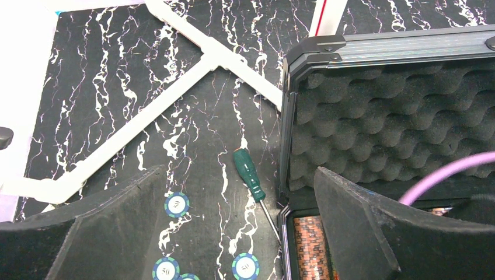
Quick one: depth of the green-handled screwdriver in mm? Number only.
Answer: 398
